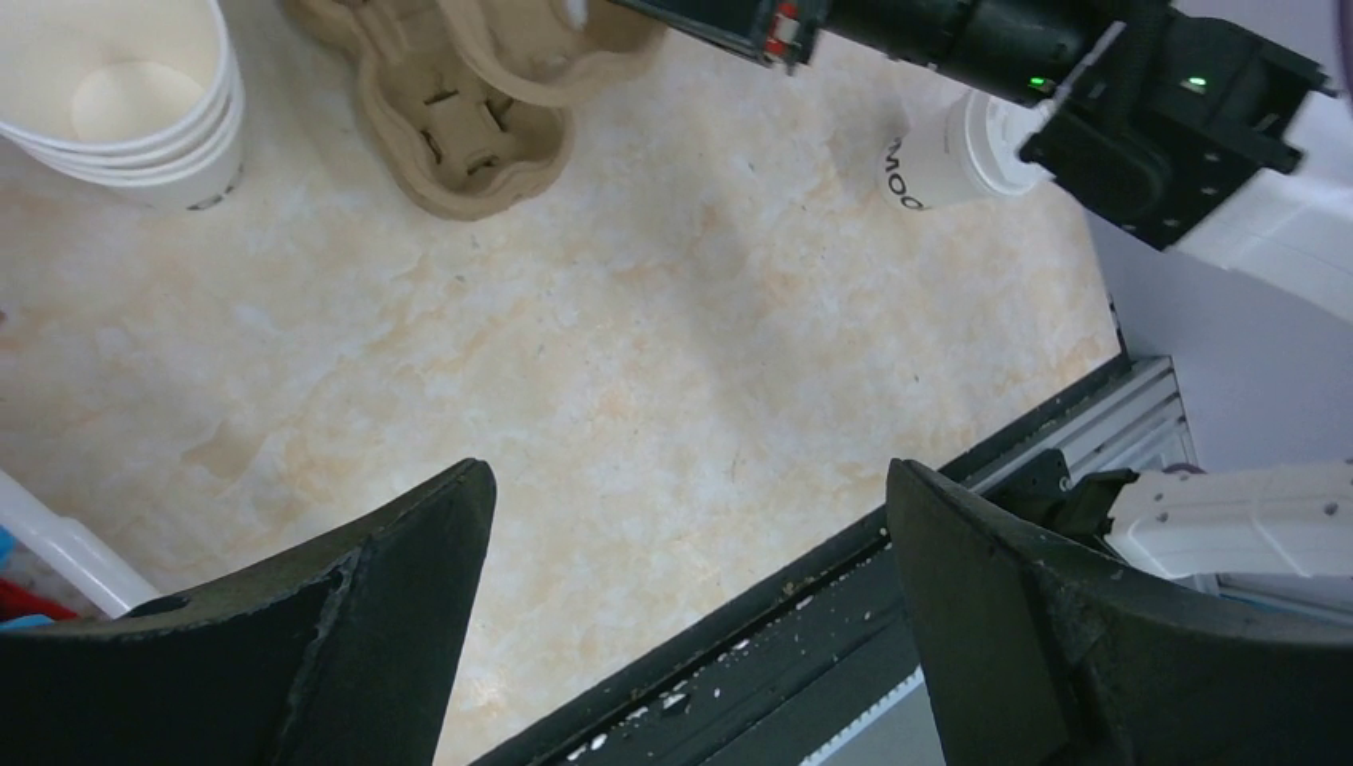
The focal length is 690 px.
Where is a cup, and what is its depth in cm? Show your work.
Location: (951, 163)
Edge pixels: (957, 101), (972, 199)
Size in pixels = sqrt((972 - 957)^2 + (199 - 101)^2) = 99 px
Actual size ≈ 7.2 cm
Depth = focal length * actual size / size in pixels = 690 * 7.2 / 99 = 50.2 cm
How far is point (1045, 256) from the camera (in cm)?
69.0
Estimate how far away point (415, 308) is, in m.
0.43
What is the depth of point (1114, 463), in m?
0.73
